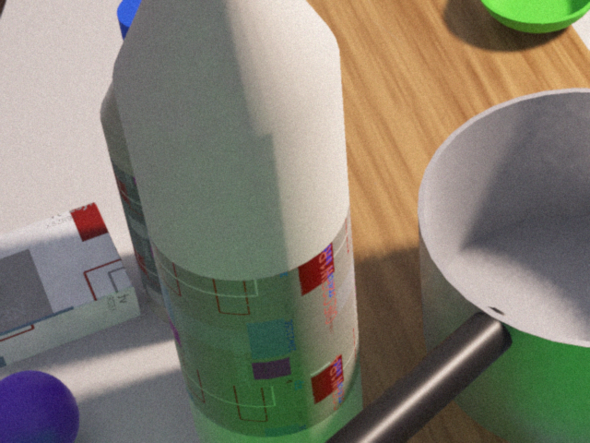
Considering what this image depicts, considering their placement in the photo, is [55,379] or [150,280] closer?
[55,379]

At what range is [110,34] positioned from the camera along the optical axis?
2.894ft

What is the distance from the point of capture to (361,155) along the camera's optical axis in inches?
30.75

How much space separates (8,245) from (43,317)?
0.060m

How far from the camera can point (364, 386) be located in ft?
2.180

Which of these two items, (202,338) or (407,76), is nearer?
(202,338)

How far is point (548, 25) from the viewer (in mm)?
819

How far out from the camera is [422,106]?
2.646 feet

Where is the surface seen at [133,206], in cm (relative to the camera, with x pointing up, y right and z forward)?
(0.8, -8.1, 63.8)

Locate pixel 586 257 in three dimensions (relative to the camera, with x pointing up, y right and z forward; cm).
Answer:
(-2.0, 16.2, 70.7)

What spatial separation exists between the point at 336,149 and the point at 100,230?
0.257 meters

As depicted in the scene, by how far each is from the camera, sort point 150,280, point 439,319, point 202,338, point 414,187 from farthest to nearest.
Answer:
point 414,187 > point 150,280 > point 439,319 > point 202,338

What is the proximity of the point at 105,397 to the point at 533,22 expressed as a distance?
36.6 centimetres

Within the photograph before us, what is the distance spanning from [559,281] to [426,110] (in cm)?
16.1

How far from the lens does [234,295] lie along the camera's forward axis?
0.524m

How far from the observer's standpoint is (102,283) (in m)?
0.693

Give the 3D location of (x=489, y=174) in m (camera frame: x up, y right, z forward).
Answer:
(0.025, 0.106, 0.691)

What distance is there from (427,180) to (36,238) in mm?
232

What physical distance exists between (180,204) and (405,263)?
0.833 feet

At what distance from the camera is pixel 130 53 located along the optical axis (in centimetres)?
47.1

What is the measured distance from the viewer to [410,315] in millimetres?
694

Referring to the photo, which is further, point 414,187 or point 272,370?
point 414,187

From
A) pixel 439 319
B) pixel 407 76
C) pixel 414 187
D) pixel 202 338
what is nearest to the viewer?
pixel 202 338
